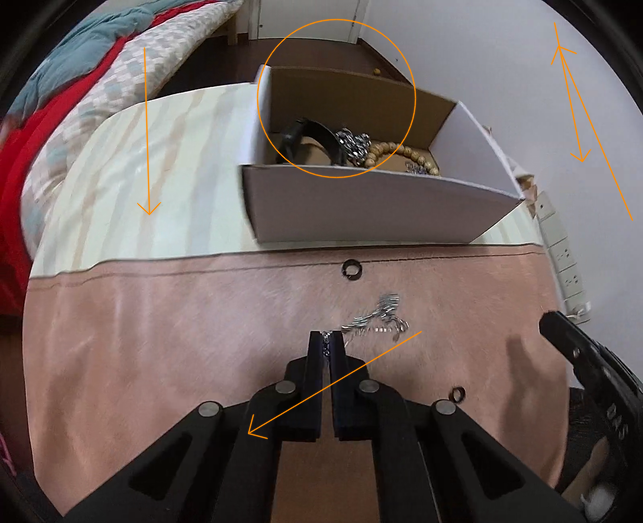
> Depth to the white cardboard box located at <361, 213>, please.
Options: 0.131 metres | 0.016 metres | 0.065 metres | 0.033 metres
0.131 metres
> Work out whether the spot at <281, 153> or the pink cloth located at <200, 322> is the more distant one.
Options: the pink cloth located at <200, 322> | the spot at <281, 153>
the spot at <281, 153>
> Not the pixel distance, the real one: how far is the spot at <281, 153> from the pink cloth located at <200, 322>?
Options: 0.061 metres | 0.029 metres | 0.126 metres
0.126 metres
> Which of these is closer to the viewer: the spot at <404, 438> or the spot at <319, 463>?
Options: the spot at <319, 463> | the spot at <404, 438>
the spot at <404, 438>
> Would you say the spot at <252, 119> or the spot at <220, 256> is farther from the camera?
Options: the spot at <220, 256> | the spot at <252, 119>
the spot at <220, 256>
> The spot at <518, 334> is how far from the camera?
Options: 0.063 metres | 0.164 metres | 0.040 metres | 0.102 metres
0.164 metres
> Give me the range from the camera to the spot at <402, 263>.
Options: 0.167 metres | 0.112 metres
0.167 metres
